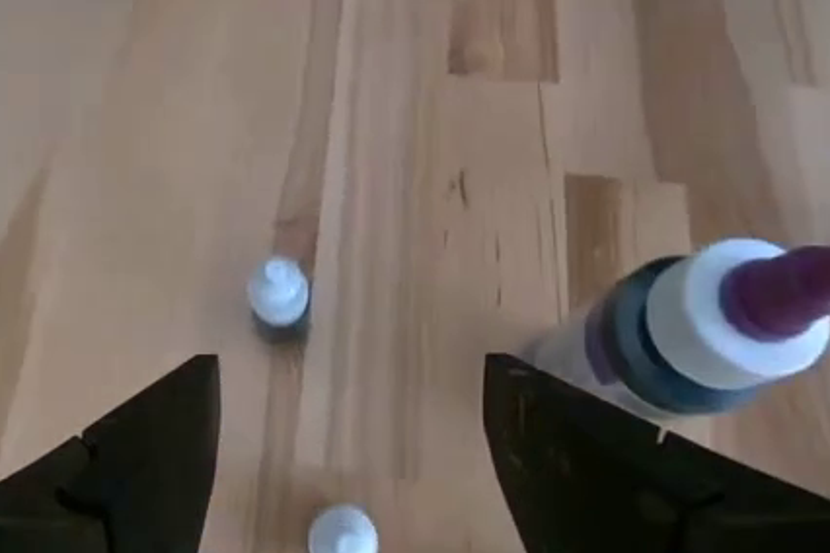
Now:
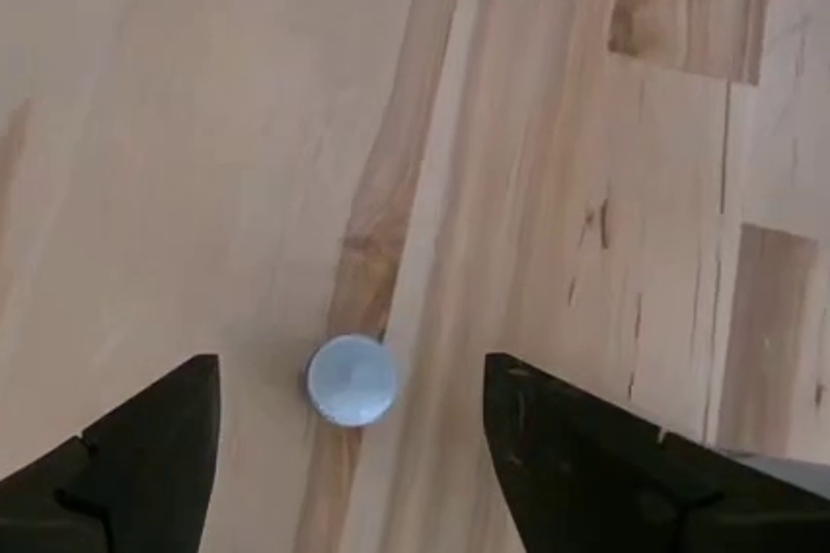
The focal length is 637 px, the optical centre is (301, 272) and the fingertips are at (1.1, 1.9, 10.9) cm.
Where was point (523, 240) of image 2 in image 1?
[405, 208]
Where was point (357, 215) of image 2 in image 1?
[283, 205]
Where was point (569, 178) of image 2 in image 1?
[433, 164]
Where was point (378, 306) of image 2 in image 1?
[306, 262]
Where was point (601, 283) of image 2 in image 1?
[466, 229]
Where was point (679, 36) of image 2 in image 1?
[497, 59]
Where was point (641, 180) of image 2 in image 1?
[486, 157]
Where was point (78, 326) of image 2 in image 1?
[94, 305]
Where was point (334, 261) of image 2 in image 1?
[270, 237]
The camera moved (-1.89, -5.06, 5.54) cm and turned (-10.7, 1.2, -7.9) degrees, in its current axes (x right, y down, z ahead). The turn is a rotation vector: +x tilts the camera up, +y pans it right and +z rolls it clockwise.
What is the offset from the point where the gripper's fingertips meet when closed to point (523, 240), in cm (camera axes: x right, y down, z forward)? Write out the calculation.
In image 1: (405, 208)
Lens distortion: small
With the camera's turn undone = (405, 208) rotated by (10.7, -1.2, 7.9) degrees = (411, 100)
Parallax in y = 100 - 240 = -140 px
Pixels from centre = 100 - 272 = -172 px
Depth = (focal length · move down - pixels from centre · move ahead) / parallax = (637 · (-5.06) - (-172) · 5.54) / (-140) = (-3223.22 - (-952.88)) / (-140) = -2270.34 / (-140) = 16.2 cm
Right of the camera = (x - centre x) · depth / focal length = (523 - 301) · 16.2 / 637 = 5.6 cm
Down from the camera = (y - centre y) · depth / focal length = (240 - 272) · 16.2 / 637 = -0.8 cm
Offset = (right, down, depth) - fingertips = (5.6, -0.8, 16.2) - (1.1, 1.9, 10.9) = (4.5, -2.7, 5.3) cm
Would the fingertips close on that exact spot? no
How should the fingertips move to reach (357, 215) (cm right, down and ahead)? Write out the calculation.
In image 1: (283, 205)
Lens distortion: small
With the camera's turn undone = (283, 205) rotated by (10.7, -1.2, 7.9) degrees = (287, 78)
Parallax in y = 78 - 215 = -137 px
Pixels from centre = 78 - 272 = -194 px
Depth = (focal length · move down - pixels from centre · move ahead) / parallax = (637 · (-5.06) - (-194) · 5.54) / (-137) = (-3223.22 - (-1074.76)) / (-137) = -2148.46 / (-137) = 15.7 cm
Right of the camera = (x - centre x) · depth / focal length = (357 - 301) · 15.7 / 637 = 1.4 cm
Down from the camera = (y - centre y) · depth / focal length = (215 - 272) · 15.7 / 637 = -1.4 cm
Offset = (right, down, depth) - fingertips = (1.4, -1.4, 15.7) - (1.1, 1.9, 10.9) = (0.3, -3.3, 4.8) cm
Would the fingertips close on that exact spot? no
